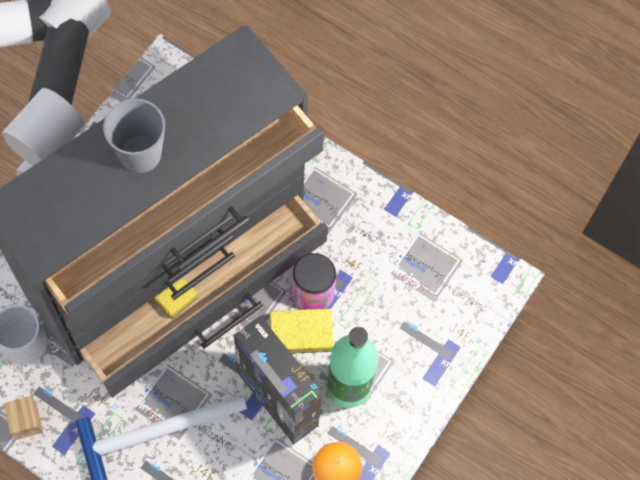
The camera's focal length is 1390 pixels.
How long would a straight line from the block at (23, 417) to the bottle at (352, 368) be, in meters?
0.56 meters.
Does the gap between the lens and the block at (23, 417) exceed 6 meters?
No.
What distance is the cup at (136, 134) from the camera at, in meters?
2.05 meters.
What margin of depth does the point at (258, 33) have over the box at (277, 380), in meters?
1.54 meters.
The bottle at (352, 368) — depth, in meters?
2.17 meters.
